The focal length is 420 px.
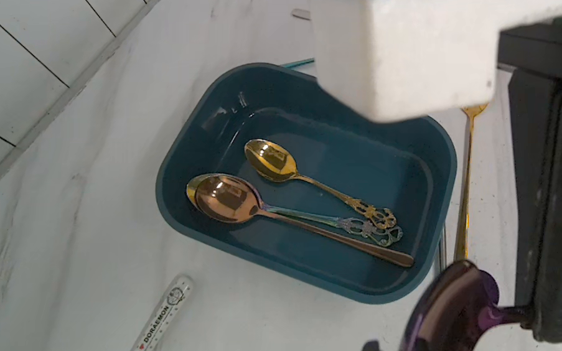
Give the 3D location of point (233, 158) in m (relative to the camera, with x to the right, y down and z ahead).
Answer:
(-0.043, -0.018, 0.453)

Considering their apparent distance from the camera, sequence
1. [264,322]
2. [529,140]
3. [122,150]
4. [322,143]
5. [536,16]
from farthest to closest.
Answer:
[122,150]
[322,143]
[264,322]
[529,140]
[536,16]

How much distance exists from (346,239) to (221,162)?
147 millimetres

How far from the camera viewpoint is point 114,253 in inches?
17.70

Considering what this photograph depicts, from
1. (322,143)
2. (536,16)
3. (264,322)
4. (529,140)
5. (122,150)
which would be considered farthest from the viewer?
(122,150)

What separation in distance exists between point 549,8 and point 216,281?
38.7 centimetres

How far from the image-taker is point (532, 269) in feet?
0.39

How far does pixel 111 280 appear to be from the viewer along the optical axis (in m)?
0.44

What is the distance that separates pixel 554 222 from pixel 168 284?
1.201 feet

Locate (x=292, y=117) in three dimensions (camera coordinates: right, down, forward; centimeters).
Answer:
(1.6, -5.9, 45.6)

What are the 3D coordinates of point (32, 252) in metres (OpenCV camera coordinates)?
(-0.216, 0.060, 0.467)

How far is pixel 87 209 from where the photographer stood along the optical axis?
0.47 meters

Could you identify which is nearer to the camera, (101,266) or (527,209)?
(527,209)

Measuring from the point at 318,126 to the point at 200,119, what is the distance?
116mm

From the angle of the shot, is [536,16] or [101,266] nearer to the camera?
[536,16]

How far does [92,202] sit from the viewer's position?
1.554ft

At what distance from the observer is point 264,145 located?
0.44 meters

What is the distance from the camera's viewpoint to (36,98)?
0.51 meters

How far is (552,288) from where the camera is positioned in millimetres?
113

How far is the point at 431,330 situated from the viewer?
0.10 m

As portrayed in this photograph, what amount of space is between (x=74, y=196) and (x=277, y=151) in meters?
0.20

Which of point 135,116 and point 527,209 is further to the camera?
point 135,116
